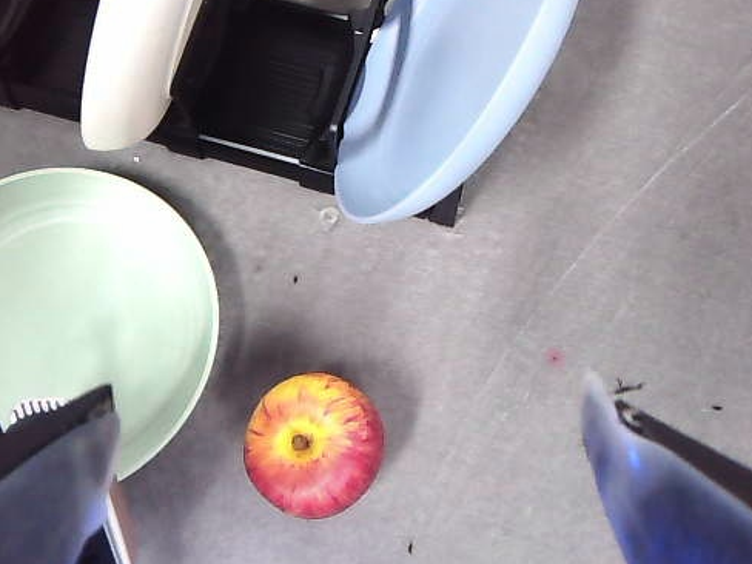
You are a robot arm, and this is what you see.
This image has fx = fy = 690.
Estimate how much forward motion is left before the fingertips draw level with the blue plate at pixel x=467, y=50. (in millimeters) 270 millimeters
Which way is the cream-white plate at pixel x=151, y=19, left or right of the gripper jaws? left
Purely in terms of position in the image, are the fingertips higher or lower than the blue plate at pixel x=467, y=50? lower
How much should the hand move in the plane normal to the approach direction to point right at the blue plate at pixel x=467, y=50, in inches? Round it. right by 2 inches, up by 2 inches
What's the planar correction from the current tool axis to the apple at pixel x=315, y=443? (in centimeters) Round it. left by 2 centimeters, down by 13 centimeters
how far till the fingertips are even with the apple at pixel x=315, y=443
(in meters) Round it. 0.17 meters
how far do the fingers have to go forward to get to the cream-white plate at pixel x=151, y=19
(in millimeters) 190 millimeters
